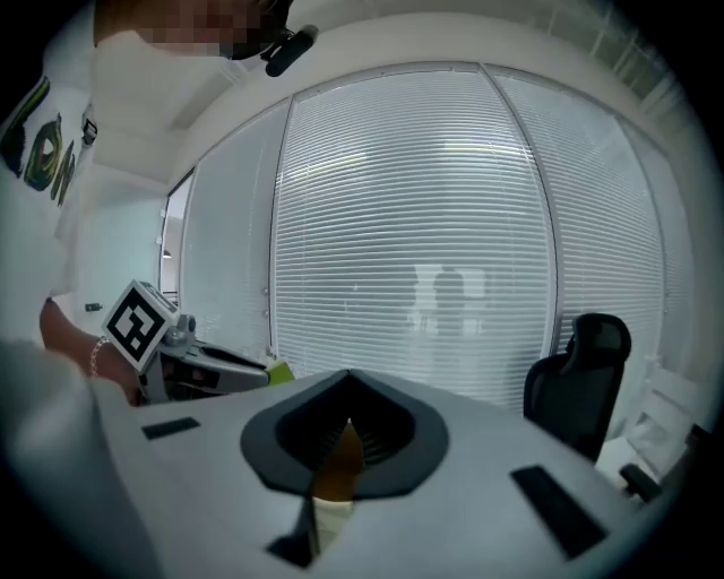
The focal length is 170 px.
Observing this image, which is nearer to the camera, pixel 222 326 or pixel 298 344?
pixel 298 344

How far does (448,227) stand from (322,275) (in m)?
0.466

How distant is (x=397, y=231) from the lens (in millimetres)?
546

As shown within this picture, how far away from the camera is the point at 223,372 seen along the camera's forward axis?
14.6 cm

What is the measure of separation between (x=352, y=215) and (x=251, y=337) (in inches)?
28.71

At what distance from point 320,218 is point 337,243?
0.427ft

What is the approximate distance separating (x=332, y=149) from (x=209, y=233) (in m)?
0.900

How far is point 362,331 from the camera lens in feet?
1.925

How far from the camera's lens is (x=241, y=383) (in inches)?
6.16

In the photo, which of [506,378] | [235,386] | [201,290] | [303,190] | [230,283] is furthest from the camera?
[201,290]

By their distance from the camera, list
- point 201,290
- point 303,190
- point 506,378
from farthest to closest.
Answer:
1. point 201,290
2. point 303,190
3. point 506,378

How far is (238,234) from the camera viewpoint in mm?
771

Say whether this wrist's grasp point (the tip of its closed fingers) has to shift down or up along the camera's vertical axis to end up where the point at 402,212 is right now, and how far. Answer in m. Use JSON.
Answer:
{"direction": "up", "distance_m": 0.304}

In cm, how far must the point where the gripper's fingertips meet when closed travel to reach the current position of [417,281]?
47.2

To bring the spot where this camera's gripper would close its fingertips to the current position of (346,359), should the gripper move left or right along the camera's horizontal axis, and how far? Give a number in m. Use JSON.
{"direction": "left", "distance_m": 0.037}

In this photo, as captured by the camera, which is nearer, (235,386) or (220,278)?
(235,386)

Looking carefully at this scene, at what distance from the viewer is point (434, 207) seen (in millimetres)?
505

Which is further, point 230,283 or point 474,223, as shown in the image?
point 230,283

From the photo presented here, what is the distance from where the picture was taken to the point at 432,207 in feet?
1.663

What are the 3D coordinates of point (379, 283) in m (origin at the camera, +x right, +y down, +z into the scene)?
(0.069, -0.011, 0.568)

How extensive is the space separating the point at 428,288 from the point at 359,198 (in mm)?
401

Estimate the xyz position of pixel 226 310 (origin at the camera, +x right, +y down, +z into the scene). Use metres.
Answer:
(-0.724, 0.131, 0.801)

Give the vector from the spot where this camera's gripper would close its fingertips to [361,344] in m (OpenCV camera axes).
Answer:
(0.016, 0.152, 0.482)

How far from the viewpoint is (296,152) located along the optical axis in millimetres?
669

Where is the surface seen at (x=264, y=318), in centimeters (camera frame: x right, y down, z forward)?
(-42.7, 14.3, 71.0)

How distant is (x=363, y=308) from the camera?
0.586 meters

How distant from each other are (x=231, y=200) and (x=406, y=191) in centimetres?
95.9
